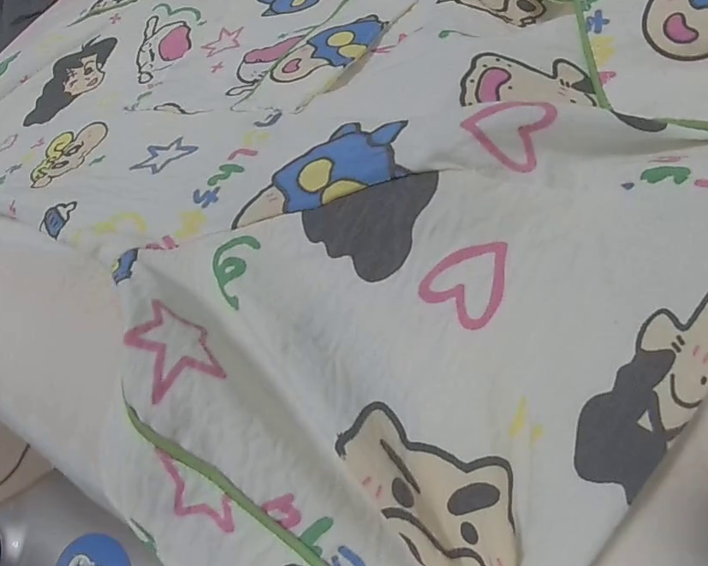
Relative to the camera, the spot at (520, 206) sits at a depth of 10.0 cm.
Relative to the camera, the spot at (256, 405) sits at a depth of 10.2 cm.
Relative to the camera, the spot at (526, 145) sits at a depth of 10.4 cm.
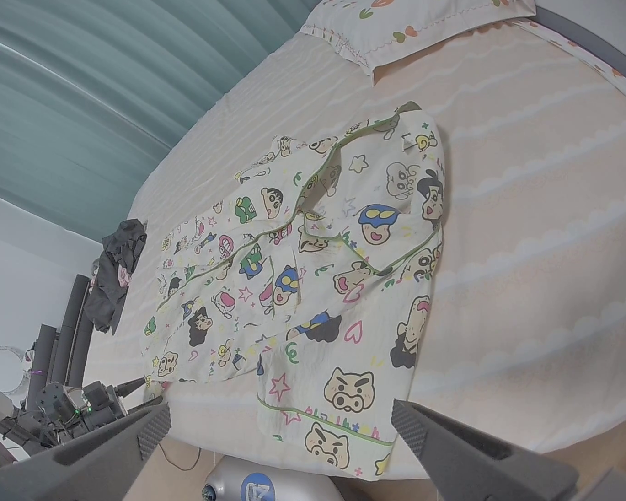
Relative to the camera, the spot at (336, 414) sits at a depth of 18.5 cm.
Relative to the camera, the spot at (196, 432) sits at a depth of 26.2 cm.
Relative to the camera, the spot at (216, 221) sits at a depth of 44.9 cm.
